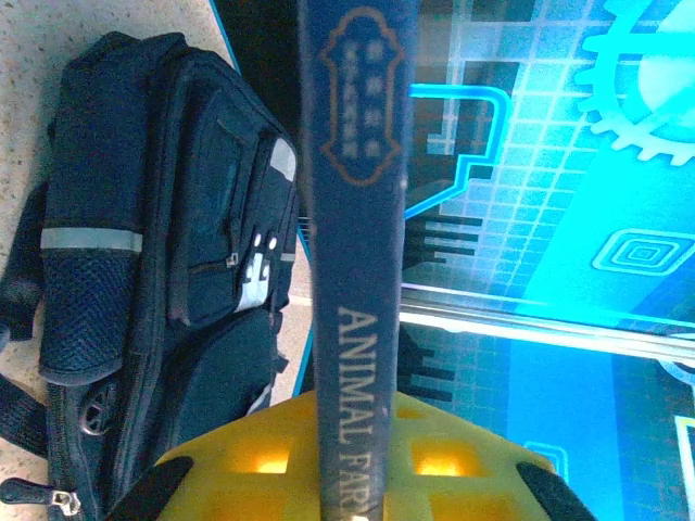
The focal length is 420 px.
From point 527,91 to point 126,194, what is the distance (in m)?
0.397

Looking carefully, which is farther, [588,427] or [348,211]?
[588,427]

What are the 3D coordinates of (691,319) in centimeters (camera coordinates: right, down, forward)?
(61.5, 10.7, 74.7)

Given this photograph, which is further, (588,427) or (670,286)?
(588,427)

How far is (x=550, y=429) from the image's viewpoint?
0.791 metres

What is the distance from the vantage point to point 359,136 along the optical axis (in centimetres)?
4.0

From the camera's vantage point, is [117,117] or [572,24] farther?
[572,24]

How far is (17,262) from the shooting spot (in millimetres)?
237

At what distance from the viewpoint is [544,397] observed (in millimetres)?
819

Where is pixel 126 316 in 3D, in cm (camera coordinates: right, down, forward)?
(-13.1, 3.3, 24.8)

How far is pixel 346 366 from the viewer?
50mm

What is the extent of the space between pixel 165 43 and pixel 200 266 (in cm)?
14.4

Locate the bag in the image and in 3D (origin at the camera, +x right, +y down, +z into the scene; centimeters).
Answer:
(163, 217), at (-11.0, -2.5, 25.2)

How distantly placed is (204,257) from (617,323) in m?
0.816

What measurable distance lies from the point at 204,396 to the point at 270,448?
27.0 cm

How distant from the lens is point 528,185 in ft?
1.823

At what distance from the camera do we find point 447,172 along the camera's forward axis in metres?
0.565

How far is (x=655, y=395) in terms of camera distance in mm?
798
